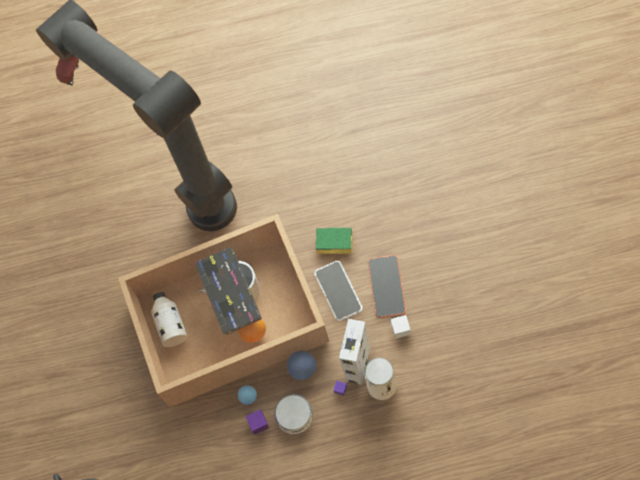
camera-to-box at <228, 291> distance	2.44 m
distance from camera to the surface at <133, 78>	2.21 m
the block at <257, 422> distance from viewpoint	2.40 m
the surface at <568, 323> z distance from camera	2.46 m
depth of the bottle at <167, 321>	2.49 m
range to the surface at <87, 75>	2.87 m
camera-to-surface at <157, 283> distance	2.56 m
